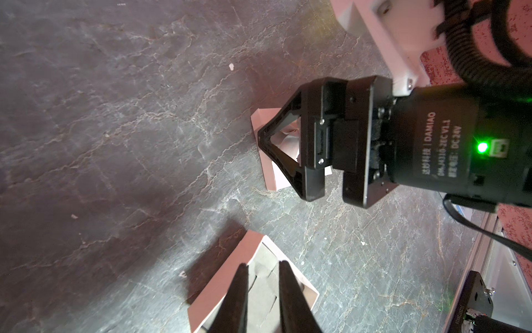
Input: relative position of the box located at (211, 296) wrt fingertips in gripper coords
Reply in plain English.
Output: 36 mm to the left, 45 mm down and 15 mm forward in the gripper frame.
